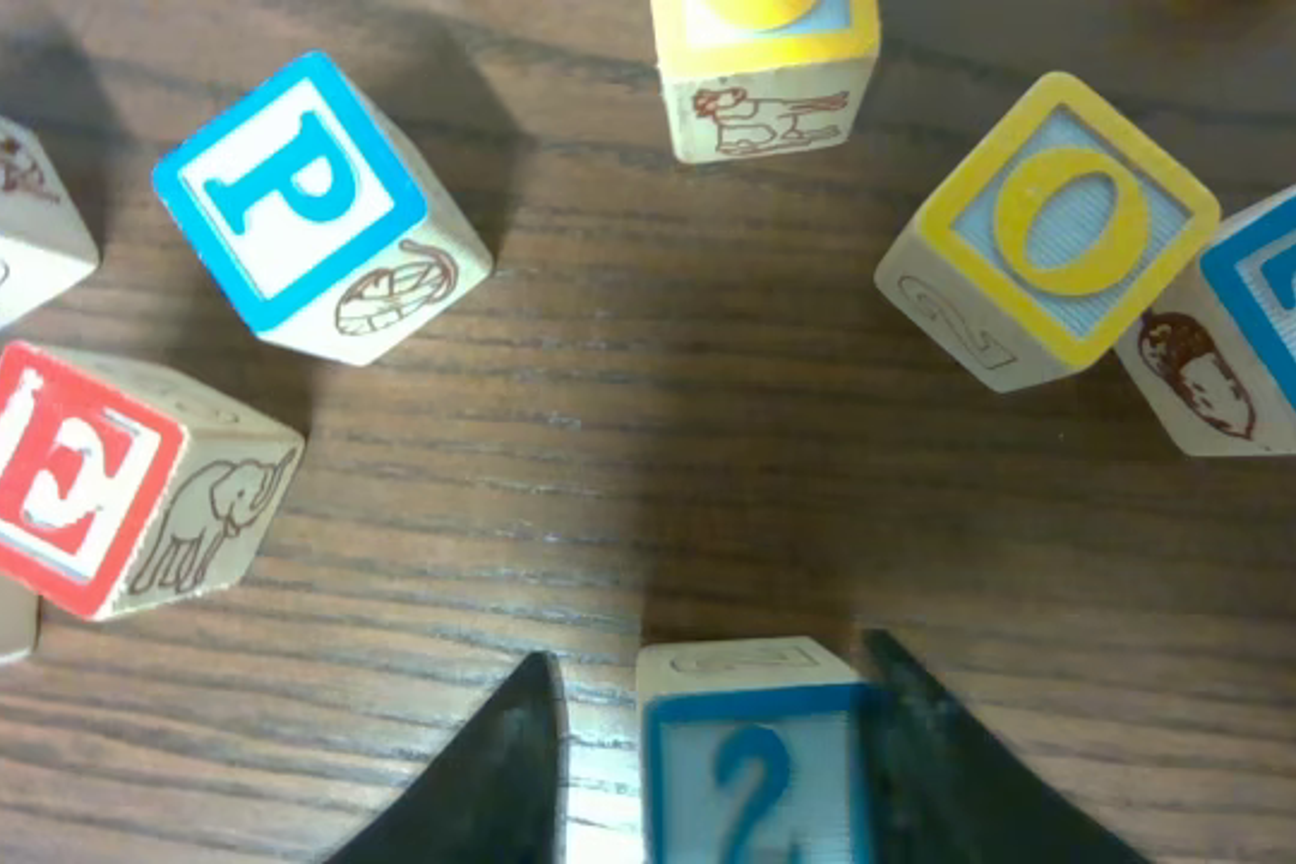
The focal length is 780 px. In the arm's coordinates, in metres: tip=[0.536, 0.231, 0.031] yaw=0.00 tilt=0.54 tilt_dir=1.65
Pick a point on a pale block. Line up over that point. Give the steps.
Pale block: pixel (10, 241)
Where the gripper would land: (686, 714)
Error right in the picture ≈ -0.106 m
Error up in the picture ≈ 0.066 m
Picture right, in the arm's axes = (cos(yaw), sin(yaw)) = (cos(0.00), sin(0.00)) = (1.000, 0.000)
Picture up, in the arm's axes = (-sin(yaw), cos(yaw)) = (0.000, 1.000)
Move = error right · picture right + error up · picture up = -0.106 · (1.000, 0.000) + 0.066 · (0.000, 1.000) = (-0.106, 0.066) m
Target = tip + move = (0.536, 0.231) + (-0.106, 0.066) = (0.430, 0.297) m
Distance to move = √((-0.106)² + 0.066²) = 0.125 m
Already lined up (within 0.02 m)? 0.125 ≥ 0.02, so no
